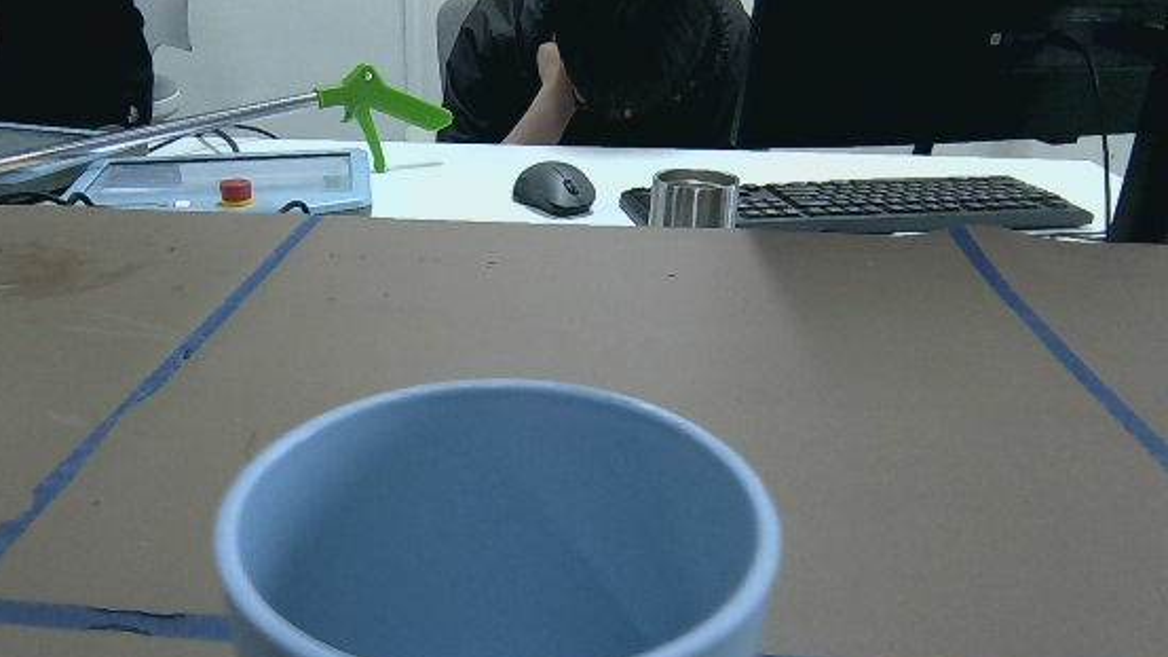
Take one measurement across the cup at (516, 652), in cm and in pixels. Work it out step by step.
True span ~ 6.6 cm
Edges: (237, 652), (755, 652)
Span in the image = 755 - 237 = 518 px
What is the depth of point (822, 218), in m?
0.934
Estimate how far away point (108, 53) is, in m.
1.655
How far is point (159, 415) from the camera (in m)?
0.393
